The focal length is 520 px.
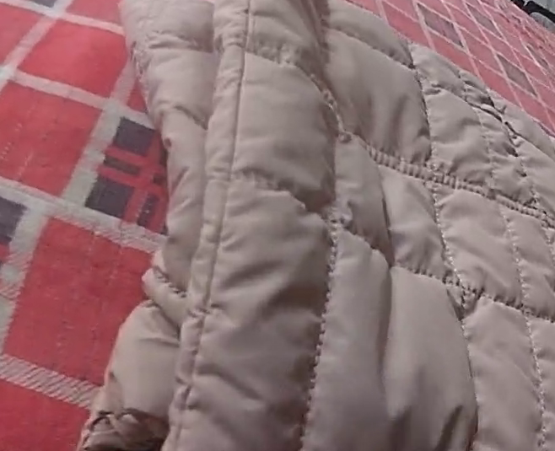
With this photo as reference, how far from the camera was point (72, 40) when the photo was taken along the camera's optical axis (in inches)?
7.75

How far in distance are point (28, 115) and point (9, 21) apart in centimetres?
6.3

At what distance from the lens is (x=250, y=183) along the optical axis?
11.2cm

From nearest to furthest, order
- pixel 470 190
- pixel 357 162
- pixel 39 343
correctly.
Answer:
pixel 39 343 < pixel 357 162 < pixel 470 190

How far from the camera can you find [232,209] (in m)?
0.107

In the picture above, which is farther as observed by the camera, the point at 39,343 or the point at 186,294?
the point at 39,343

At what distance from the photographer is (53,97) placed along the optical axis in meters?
0.173

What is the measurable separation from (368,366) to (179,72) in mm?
99

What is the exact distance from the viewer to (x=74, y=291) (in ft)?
0.444

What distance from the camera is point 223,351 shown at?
0.093m

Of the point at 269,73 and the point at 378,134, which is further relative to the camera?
the point at 378,134

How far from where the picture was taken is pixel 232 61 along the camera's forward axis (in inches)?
5.36

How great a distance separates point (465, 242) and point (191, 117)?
0.089m

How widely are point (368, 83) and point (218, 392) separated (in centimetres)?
12.5

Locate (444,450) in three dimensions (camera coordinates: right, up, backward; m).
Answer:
(0.039, -0.051, -0.108)

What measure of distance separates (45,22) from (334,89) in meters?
0.131

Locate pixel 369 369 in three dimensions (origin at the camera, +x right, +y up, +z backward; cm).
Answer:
(2.0, -3.0, -10.6)

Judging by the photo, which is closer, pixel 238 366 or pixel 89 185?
pixel 238 366

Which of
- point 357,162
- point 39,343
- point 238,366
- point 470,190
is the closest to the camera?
point 238,366

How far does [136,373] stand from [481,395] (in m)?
0.087

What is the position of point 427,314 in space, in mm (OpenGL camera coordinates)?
(38, -22, -127)

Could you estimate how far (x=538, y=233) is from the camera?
0.578 ft

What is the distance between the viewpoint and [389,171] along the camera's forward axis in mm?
158
